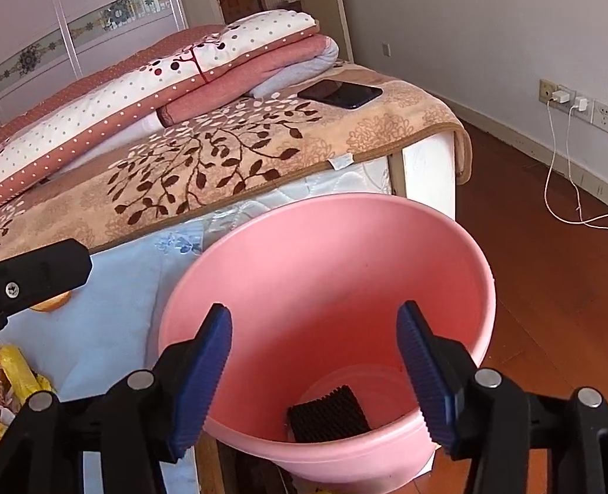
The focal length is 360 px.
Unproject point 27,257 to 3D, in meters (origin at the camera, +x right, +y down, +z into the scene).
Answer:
(-0.097, 0.006, 0.101)

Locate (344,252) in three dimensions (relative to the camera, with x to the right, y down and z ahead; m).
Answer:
(0.037, 0.005, 0.334)

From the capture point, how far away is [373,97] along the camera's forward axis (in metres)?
0.524

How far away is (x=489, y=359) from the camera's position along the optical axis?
65.6cm

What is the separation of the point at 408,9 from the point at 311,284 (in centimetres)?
185.1

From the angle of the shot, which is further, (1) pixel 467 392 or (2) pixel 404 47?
(2) pixel 404 47

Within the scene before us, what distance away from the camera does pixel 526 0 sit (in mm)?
855

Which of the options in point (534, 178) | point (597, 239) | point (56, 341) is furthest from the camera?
point (534, 178)

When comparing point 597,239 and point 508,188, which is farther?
point 508,188

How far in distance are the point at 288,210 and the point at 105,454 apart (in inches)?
10.65

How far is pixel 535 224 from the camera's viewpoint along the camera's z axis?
35.77 inches

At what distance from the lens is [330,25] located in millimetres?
2458

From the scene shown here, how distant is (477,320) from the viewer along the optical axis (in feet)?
0.613

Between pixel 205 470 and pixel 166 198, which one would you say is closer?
pixel 205 470

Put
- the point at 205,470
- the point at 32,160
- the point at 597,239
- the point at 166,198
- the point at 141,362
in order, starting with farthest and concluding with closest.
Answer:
the point at 597,239 → the point at 32,160 → the point at 166,198 → the point at 141,362 → the point at 205,470

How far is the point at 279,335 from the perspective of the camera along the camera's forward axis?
36.2 centimetres

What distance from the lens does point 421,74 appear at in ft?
5.798

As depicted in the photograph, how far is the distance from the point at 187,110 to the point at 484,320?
25.80 inches

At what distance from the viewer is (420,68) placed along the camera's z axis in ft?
5.746

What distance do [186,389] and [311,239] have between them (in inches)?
10.00

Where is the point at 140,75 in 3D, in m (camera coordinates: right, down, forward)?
(-0.315, -0.319, 0.583)

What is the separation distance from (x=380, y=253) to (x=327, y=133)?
24.1cm

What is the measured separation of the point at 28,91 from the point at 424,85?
2849 millimetres
